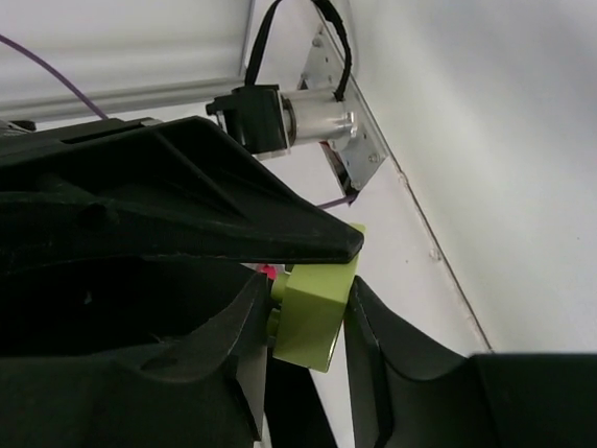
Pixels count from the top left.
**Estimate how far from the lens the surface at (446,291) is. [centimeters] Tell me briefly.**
The camera sees the surface at (446,291) at a depth of 42.1 centimeters.

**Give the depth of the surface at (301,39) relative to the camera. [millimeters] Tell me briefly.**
The estimated depth of the surface at (301,39) from the camera is 575 millimeters.

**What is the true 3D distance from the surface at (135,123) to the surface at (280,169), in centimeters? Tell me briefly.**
The surface at (280,169) lies at a distance from the surface at (135,123) of about 63.3 centimeters.

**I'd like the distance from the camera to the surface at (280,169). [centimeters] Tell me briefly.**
From the lens, the surface at (280,169) is about 78.0 centimeters away.

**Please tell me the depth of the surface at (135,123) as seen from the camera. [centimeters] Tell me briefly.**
From where the picture was taken, the surface at (135,123) is about 15.2 centimeters away.

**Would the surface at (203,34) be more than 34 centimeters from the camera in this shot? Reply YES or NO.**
YES

